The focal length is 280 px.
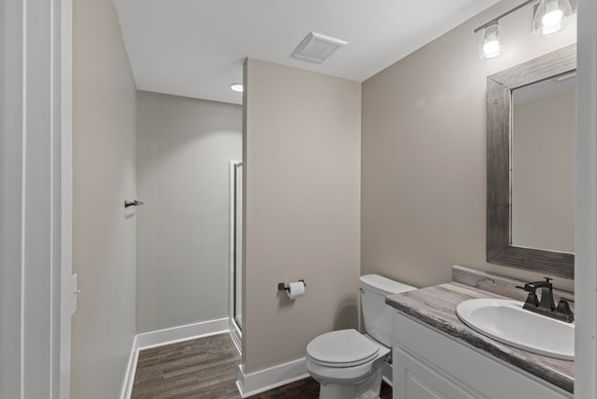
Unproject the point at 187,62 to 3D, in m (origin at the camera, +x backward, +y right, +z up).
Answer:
(-2.00, -0.80, 0.99)

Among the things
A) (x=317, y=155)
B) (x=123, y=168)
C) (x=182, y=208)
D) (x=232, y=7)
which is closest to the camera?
(x=232, y=7)

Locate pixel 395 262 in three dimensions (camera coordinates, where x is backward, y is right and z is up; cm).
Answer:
(-202, 71, -46)

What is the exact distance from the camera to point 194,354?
2.41 metres

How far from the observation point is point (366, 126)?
232 cm

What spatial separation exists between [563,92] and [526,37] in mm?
339

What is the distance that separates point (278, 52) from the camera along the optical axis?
1.88 metres

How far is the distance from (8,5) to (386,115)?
202cm

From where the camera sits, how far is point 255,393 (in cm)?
191

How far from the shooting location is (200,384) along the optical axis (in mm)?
2018

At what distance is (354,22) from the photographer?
1.57 metres

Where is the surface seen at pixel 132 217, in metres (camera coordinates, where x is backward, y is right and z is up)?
(-2.25, -1.35, -0.14)

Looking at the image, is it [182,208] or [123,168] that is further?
[182,208]

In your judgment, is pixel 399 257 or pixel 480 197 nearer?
pixel 480 197

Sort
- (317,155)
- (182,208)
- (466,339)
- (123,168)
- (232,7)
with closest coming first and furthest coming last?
(466,339) < (232,7) < (123,168) < (317,155) < (182,208)

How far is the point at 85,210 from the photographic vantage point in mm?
963

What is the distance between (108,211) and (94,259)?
32cm

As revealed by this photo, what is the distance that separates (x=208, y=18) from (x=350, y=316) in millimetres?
2335

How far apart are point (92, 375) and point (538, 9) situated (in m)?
2.31

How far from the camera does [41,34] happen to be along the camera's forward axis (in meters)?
0.57

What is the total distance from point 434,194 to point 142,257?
2462mm

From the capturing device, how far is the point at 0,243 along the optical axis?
0.54m

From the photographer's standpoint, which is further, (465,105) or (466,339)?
(465,105)
